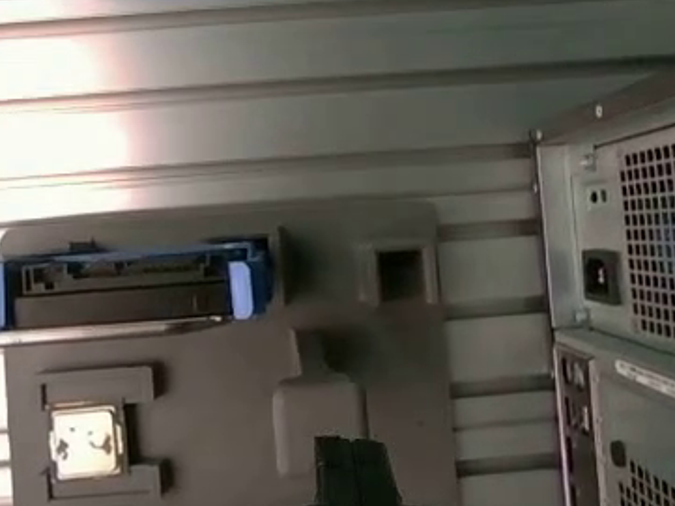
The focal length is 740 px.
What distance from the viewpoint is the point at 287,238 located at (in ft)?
1.212

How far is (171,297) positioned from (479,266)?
0.667ft

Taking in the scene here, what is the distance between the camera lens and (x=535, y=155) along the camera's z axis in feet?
1.230

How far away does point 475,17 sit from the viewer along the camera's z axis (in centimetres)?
37.7

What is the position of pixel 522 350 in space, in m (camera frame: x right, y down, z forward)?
(0.094, 0.049, 0.384)

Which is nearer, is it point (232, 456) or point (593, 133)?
point (593, 133)

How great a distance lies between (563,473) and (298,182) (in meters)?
0.199

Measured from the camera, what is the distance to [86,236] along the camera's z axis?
362mm

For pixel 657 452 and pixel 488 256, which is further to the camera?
pixel 488 256

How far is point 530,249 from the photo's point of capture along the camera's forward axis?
0.382 metres

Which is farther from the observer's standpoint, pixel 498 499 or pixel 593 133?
pixel 498 499

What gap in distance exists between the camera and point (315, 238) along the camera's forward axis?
37.1 centimetres

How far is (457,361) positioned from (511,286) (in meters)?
0.047

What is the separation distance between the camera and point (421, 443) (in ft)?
1.235

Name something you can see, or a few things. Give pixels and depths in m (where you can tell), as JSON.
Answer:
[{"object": "disk", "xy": [113, 286], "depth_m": 0.217}, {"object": "grey fixture", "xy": [354, 368]}]

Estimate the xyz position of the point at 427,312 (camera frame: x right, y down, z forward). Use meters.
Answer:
(0.044, 0.029, 0.375)

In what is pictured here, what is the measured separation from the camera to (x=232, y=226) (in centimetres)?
36.7

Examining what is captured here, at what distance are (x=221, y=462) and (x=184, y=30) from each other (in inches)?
8.52
